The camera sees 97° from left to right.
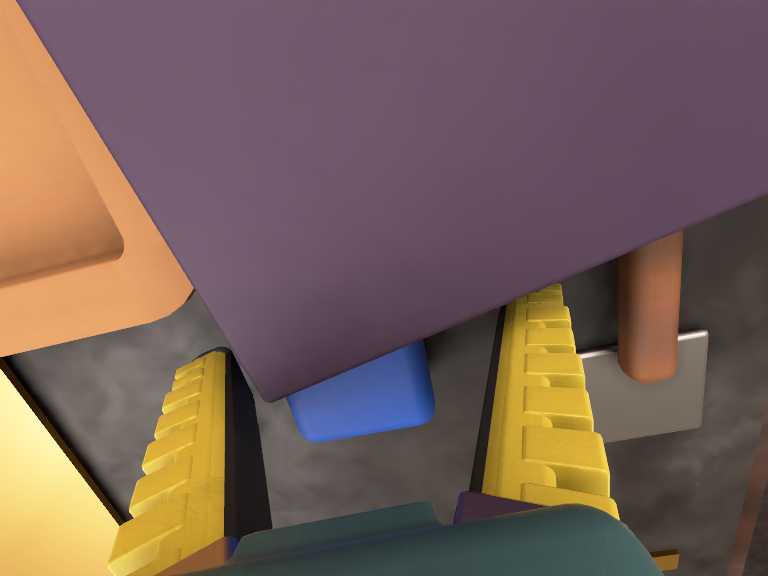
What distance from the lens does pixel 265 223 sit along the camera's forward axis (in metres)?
0.073

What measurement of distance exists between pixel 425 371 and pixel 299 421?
0.175 ft

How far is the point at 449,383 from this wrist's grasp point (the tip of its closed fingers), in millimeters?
53

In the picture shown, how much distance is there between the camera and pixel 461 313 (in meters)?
0.085

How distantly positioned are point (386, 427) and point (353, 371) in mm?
29

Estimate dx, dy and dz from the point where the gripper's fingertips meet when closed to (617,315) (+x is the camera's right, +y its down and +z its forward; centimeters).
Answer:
(10.1, -1.2, 0.2)

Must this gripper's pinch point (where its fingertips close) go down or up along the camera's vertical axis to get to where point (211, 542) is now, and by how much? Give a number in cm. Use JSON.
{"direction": "down", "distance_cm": 2.3}

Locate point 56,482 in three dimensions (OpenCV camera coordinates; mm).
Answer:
(-176, 104, 184)

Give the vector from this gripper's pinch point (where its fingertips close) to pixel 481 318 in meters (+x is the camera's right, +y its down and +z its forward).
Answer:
(0.049, -0.009, 0.016)

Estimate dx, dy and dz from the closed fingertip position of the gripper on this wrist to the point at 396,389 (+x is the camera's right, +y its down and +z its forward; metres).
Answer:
(0.010, 0.015, -0.011)

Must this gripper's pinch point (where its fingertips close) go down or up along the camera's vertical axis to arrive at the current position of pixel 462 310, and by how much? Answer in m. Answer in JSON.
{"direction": "up", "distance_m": 0.017}

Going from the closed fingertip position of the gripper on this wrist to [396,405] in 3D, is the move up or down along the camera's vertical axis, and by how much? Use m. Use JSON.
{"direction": "down", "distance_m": 0.022}

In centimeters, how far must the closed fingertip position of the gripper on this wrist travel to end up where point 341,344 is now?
5.7

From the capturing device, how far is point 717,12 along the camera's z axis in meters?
0.072

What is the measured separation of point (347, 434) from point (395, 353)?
4.2cm

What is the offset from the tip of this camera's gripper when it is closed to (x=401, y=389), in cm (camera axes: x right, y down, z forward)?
(1.2, 1.5, -1.1)

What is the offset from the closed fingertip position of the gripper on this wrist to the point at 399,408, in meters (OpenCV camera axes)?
(0.011, 0.023, -0.008)

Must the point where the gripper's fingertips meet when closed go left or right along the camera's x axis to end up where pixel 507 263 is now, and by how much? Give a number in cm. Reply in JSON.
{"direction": "right", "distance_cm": 3.5}

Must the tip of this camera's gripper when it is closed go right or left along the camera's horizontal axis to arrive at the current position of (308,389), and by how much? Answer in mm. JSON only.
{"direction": "left", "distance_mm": 23}

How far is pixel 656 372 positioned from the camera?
0.134 metres
